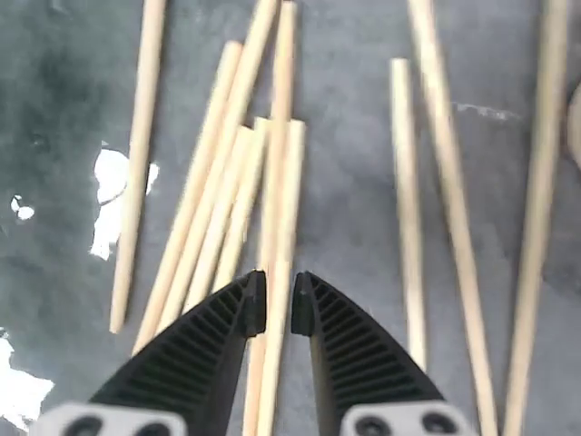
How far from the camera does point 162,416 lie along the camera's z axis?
2.84 inches

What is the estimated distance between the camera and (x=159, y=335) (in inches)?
3.81

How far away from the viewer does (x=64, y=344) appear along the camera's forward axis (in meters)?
0.154

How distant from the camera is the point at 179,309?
14.5 centimetres

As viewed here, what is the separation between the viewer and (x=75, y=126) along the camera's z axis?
13.2 centimetres

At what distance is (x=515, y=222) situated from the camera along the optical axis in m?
0.141

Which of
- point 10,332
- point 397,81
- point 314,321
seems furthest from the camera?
point 10,332

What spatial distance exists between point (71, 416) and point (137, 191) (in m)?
0.079

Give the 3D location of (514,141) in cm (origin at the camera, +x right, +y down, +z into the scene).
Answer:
(7.0, -2.5, 13.4)

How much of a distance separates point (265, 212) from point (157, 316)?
0.054 metres

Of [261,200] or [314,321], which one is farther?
[261,200]

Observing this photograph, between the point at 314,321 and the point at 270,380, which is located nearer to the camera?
the point at 314,321

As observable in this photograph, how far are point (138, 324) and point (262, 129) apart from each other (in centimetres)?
8.5

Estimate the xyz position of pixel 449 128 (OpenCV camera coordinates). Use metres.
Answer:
(0.048, -0.029, 0.131)

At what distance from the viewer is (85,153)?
0.134 meters

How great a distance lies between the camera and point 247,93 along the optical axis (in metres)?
0.127

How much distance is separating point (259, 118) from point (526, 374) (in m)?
0.139

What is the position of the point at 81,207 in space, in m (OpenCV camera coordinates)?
(-0.074, -0.004, 0.139)

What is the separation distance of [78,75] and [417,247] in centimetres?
12.3

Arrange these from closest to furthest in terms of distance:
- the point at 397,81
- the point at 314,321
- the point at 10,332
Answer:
the point at 314,321 → the point at 397,81 → the point at 10,332

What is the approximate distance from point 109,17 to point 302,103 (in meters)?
0.063

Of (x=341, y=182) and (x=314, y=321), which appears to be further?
(x=341, y=182)

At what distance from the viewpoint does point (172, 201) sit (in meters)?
0.139
